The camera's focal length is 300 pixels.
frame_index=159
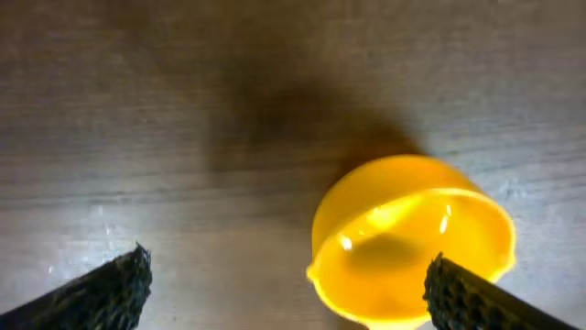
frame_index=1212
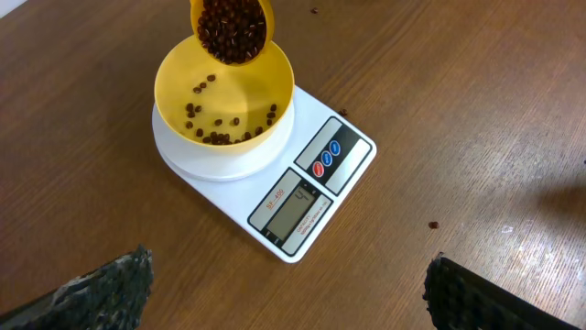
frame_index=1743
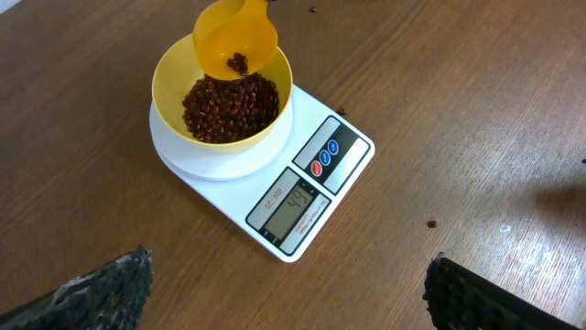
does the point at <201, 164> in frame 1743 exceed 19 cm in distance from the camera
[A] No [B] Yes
B

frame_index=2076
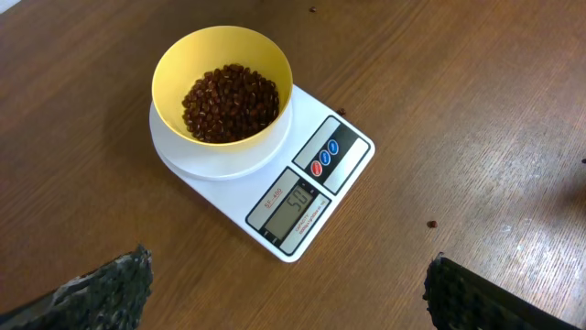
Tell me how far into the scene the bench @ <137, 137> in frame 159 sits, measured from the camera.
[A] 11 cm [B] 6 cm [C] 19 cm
A

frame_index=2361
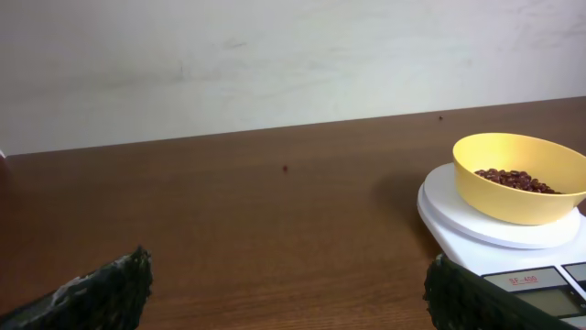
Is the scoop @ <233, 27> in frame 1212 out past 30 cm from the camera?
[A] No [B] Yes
A

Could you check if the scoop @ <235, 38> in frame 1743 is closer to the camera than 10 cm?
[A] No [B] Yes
A

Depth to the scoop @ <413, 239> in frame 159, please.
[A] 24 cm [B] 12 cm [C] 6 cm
B

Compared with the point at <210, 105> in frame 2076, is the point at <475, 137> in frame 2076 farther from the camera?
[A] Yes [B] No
A

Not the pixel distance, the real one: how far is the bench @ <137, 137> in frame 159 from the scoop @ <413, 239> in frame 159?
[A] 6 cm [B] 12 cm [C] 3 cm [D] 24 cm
B

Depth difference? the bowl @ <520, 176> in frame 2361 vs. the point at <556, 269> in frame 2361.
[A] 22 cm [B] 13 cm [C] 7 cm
C

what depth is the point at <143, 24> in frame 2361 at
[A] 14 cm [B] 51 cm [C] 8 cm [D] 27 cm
B

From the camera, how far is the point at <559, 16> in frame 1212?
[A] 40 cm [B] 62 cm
A

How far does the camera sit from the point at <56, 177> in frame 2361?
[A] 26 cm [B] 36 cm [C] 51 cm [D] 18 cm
C

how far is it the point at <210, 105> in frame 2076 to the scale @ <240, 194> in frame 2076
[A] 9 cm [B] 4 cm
A

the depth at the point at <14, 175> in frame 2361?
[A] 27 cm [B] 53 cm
B

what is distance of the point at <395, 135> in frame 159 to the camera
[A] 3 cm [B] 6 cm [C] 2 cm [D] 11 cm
D

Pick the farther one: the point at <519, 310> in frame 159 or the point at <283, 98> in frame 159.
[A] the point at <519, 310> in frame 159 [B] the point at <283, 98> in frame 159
B

